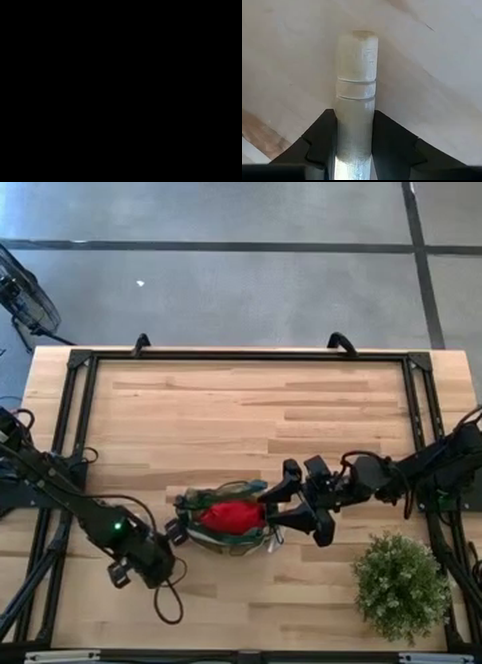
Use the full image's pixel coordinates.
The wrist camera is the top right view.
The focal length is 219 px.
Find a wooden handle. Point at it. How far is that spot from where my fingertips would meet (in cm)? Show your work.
Where the fingertips would meet: at (352, 123), depth ~ 11.0 cm
Wooden handle: at (356, 105), depth ~ 9.4 cm
Ahead = object depth - fingertip depth = 9.4 - 11.0 = -1.6 cm
Right of the fingertips ~ 0.0 cm
Down from the fingertips ~ -1.0 cm
Distance = sqrt(ahead**2 + right**2 + down**2) = sqrt((-1.6)**2 + 0.0**2 + (-1.0)**2) = 1.9 cm
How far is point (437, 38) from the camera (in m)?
0.092
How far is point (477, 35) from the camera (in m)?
0.089
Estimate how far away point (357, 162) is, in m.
0.100
